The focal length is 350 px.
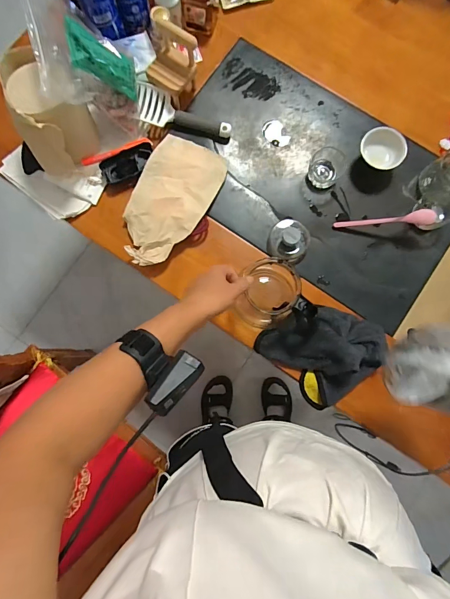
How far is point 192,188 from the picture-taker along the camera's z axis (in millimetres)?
677

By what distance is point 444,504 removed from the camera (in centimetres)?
132.0

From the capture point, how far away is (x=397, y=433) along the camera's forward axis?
0.662 m

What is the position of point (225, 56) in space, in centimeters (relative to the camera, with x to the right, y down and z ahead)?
(0.1, -51.4, 73.6)

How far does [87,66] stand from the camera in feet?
1.873

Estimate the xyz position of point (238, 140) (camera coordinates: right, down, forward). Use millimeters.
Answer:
(29, -327, 717)

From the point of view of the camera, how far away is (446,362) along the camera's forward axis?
39.7 centimetres

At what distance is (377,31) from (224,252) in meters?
0.555

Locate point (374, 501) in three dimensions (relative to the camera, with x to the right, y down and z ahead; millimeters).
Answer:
(139, 188, 323)

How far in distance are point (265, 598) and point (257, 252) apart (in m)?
0.534

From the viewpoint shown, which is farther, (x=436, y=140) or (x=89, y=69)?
(x=436, y=140)

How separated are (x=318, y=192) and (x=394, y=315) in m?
0.284

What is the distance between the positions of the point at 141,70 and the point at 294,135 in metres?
0.329

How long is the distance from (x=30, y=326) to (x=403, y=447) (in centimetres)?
131.4

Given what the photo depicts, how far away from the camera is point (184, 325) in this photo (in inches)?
16.93

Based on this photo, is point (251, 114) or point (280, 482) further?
point (251, 114)

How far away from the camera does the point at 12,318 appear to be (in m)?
1.332

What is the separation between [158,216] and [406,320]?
515 millimetres

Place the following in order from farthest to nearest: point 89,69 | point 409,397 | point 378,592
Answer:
point 89,69
point 409,397
point 378,592

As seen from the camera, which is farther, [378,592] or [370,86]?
[370,86]

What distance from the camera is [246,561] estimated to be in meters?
0.226

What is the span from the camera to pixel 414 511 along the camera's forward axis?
1.304 meters

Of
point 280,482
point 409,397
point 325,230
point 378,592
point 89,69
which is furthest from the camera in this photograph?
point 325,230
